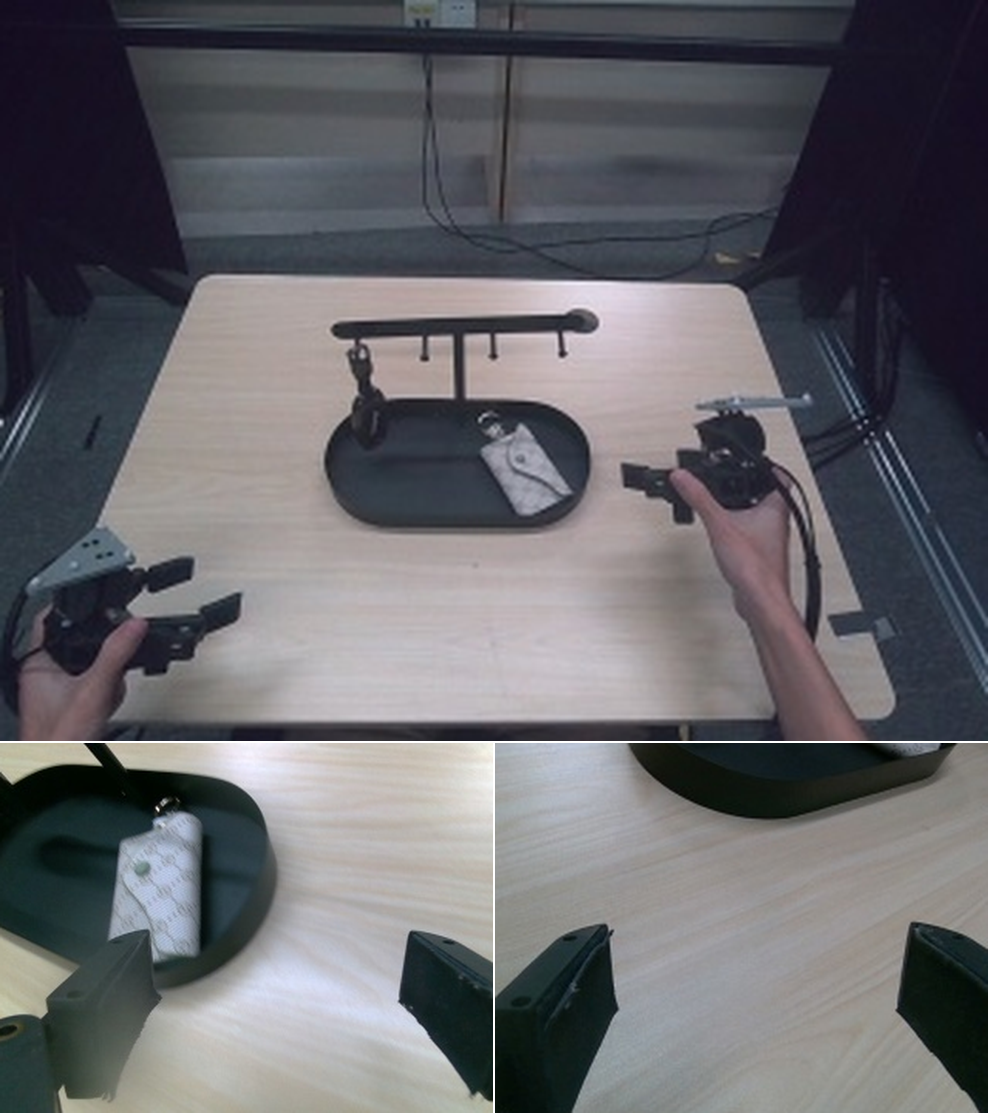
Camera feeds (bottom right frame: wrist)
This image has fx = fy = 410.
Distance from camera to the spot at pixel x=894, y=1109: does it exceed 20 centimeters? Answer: no
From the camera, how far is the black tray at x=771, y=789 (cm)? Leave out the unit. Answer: 23.4
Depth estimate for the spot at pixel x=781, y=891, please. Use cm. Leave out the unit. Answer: 22.1
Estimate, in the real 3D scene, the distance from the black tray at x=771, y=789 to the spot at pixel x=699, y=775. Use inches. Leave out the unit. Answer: 1.6
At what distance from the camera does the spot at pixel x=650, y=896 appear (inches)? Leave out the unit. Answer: 7.6
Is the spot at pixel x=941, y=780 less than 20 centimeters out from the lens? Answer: no
